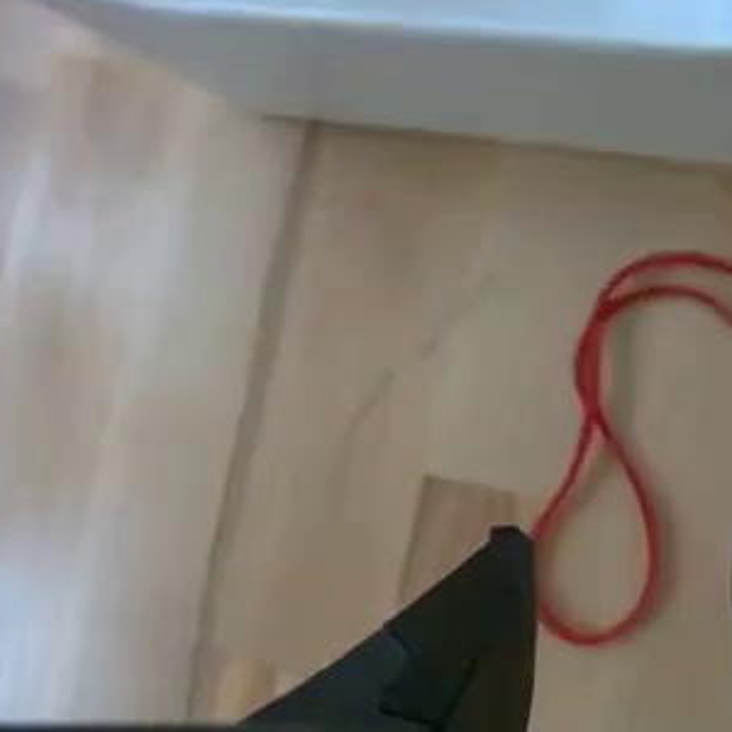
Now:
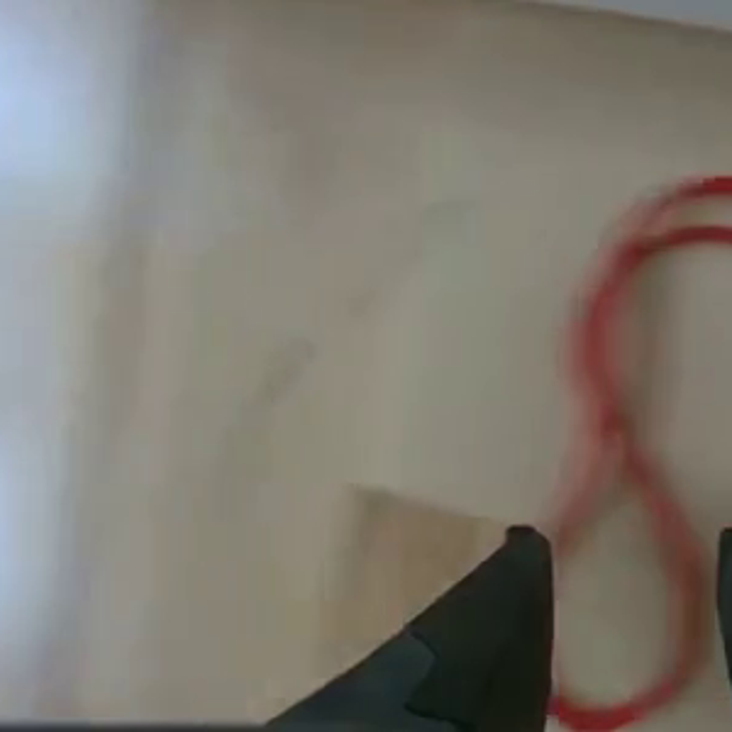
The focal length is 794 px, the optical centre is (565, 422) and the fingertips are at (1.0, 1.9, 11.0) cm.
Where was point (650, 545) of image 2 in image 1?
[632, 504]
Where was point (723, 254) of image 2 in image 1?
[674, 304]
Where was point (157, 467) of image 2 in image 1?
[285, 462]
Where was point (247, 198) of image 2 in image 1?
[356, 275]
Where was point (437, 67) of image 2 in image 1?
[484, 188]
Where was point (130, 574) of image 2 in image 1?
[261, 539]
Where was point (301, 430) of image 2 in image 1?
[385, 434]
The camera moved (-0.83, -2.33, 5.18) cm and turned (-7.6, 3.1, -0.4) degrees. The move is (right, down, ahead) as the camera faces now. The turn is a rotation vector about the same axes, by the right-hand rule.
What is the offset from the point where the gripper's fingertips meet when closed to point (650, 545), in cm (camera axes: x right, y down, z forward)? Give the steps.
Match in image 1: (632, 504)
Lens distortion: small
Corrected for the turn = (632, 504) rotated by (7.6, -3.1, 0.4) degrees = (588, 399)
Parallax in y = 399 − 545 = -146 px
Pixels from centre = 399 − 422 = -23 px
Depth = (focal length × move down − pixels from centre × move ahead) ÷ parallax = (794 × (-2.33) − (-23) × 5.18) ÷ (-146) = (-1850.02 − (-119.14)) ÷ (-146) = -1730.88 ÷ (-146) = 11.9 cm
Right of the camera = (x − centre x) × depth ÷ focal length = (650 − 565) × 11.9 ÷ 794 = 1.3 cm
Down from the camera = (y − centre y) × depth ÷ focal length = (545 − 422) × 11.9 ÷ 794 = 1.8 cm
From the fingertips = (right, down, depth) − fingertips = (1.3, 1.8, 11.9) − (1.0, 1.9, 11.0) = (0.3, -0.1, 0.9) cm
If I closed now, would that point be between the fingertips? maybe
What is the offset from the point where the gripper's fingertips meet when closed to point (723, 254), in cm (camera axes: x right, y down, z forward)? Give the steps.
Match in image 1: (674, 304)
Lens distortion: small
Corrected for the turn = (674, 304) rotated by (7.6, -3.1, 0.4) degrees = (634, 195)
Parallax in x = 634 − 723 = -89 px
Pixels from centre = 634 − 565 = 69 px
Depth = (focal length × move right − pixels from centre × move ahead) ÷ parallax = (794 × (-0.83) − 69 × 5.18) ÷ (-89) = (-659.02 − 357.42) ÷ (-89) = -1016.44 ÷ (-89) = 11.4 cm
Right of the camera = (x − centre x) × depth ÷ focal length = (723 − 565) × 11.4 ÷ 794 = 2.3 cm
Down from the camera = (y − centre y) × depth ÷ focal length = (254 − 422) × 11.4 ÷ 794 = -2.4 cm
From the fingertips = (right, down, depth) − fingertips = (2.3, -2.4, 11.4) − (1.0, 1.9, 11.0) = (1.3, -4.3, 0.4) cm
If I closed now, would that point be between the fingertips? no
